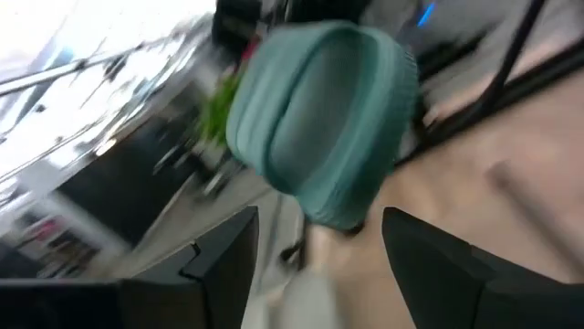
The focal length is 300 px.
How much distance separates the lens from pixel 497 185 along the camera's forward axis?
49.9cm

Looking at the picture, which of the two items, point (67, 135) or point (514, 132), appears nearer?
point (514, 132)

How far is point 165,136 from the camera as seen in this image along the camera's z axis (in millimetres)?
4635

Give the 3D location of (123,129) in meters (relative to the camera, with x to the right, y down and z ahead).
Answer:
(-2.585, -0.574, 4.437)

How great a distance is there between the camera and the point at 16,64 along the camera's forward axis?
316.7 cm

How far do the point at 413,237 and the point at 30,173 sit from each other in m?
5.39

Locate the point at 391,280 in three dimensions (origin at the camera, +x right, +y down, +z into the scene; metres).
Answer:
(0.105, 0.123, 0.322)

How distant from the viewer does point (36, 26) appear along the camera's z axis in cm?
314.7

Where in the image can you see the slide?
[315,120]

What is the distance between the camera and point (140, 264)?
4333 millimetres

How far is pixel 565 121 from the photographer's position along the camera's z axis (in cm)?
50.3

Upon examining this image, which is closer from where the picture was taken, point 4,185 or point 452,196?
point 452,196

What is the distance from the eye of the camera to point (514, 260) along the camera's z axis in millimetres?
397

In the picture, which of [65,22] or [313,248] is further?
[65,22]

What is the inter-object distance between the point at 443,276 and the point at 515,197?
50.1 cm

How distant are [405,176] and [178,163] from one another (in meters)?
4.61

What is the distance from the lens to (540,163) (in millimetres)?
477

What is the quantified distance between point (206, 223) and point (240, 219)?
13.299 feet
